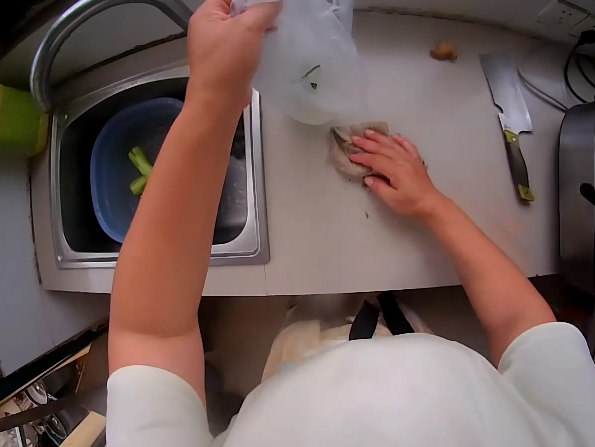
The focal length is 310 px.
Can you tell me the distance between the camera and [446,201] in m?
0.387

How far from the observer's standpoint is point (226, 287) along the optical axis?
50.7cm

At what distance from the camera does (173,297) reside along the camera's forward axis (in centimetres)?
23.2

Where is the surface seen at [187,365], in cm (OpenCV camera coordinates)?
(-9.7, 12.1, 23.4)

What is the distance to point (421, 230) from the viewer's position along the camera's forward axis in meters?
0.454

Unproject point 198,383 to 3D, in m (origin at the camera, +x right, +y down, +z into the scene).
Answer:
(-0.090, 0.140, 0.237)

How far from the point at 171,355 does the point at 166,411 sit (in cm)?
5.7

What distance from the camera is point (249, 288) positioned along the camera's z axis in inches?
19.56

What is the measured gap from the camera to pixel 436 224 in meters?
0.384

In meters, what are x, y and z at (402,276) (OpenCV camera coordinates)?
(0.162, 0.081, 0.452)

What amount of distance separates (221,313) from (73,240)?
1.017 meters

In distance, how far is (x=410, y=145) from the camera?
1.416 ft

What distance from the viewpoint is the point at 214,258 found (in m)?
0.516

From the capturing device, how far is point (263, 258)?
488mm
